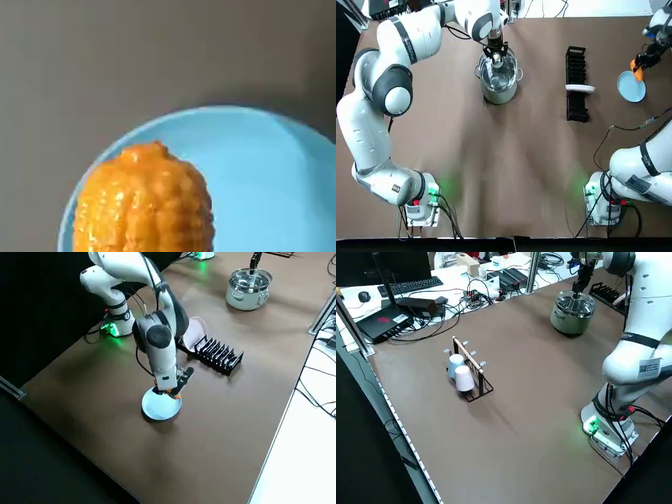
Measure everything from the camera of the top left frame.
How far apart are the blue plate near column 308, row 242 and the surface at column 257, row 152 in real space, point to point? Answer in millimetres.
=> Approx. 60 millimeters.
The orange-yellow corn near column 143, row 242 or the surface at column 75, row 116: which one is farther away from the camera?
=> The surface at column 75, row 116.
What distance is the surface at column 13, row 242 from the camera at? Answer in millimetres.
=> Approx. 270 millimeters.
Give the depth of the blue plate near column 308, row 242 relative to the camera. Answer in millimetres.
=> Approx. 243 millimeters.
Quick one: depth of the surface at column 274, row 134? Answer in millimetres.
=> Approx. 232 millimeters.
